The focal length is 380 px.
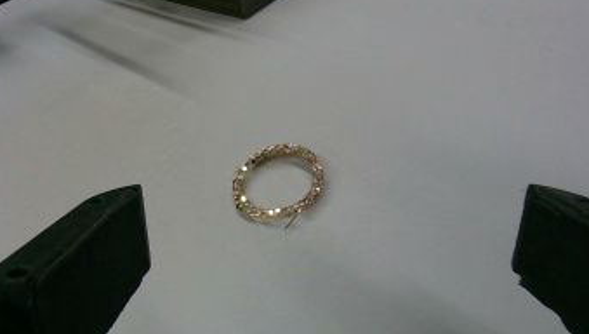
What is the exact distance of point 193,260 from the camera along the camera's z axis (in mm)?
165

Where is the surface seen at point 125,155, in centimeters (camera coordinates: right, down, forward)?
(-10.2, -0.7, 22.8)

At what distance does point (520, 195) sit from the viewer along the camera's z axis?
15.3 cm

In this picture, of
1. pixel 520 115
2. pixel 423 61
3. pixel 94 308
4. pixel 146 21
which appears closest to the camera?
pixel 94 308

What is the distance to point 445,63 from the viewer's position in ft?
0.736

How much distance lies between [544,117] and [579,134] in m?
0.017

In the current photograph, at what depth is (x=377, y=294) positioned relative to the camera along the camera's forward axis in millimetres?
138

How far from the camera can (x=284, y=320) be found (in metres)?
0.138

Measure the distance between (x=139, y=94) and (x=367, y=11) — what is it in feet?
0.598

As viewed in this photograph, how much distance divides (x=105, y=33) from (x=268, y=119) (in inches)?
9.93

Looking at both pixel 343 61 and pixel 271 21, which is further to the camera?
pixel 271 21

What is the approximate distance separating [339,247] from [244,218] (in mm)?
48

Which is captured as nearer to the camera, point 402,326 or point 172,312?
point 402,326

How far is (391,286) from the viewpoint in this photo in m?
0.139

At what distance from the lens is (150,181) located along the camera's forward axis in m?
0.208

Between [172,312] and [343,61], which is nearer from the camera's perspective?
[172,312]

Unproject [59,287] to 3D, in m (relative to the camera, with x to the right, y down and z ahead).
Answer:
(-0.038, 0.020, 0.060)

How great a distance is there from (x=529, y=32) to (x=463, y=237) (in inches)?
6.23

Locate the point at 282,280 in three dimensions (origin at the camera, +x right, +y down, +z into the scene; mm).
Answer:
(-5, 45, 150)

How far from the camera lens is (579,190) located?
0.149 m

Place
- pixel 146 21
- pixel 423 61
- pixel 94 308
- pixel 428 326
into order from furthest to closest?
pixel 146 21, pixel 423 61, pixel 428 326, pixel 94 308

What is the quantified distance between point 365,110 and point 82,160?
0.175 m

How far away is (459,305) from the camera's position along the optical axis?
12.9 centimetres
